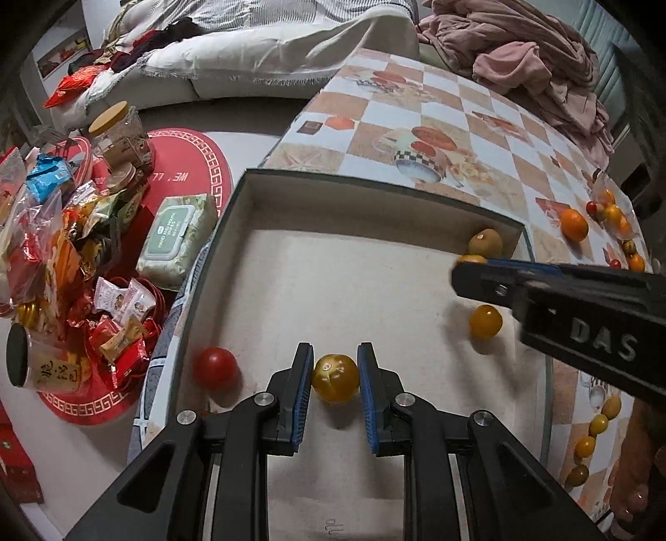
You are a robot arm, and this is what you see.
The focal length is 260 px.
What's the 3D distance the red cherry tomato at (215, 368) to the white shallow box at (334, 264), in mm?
94mm
